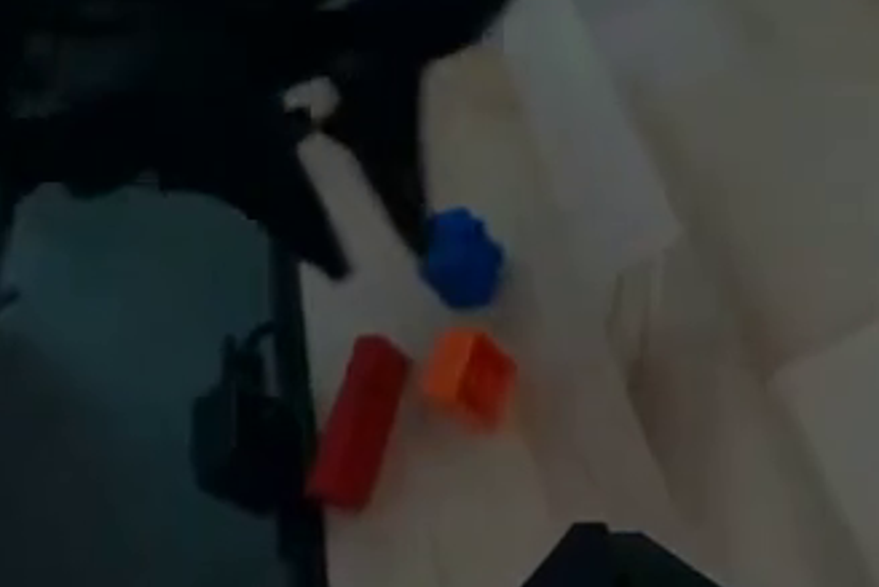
**What's the distance from my viewpoint to the red block near column 368, row 403, in inches?**
15.1 inches

**Any idea how wide the small orange plastic block near column 467, row 376 is, in inches?**
1.4 inches

**How far away from the viewer does the small blue block near column 462, row 258 sit, in inches?**
15.0 inches

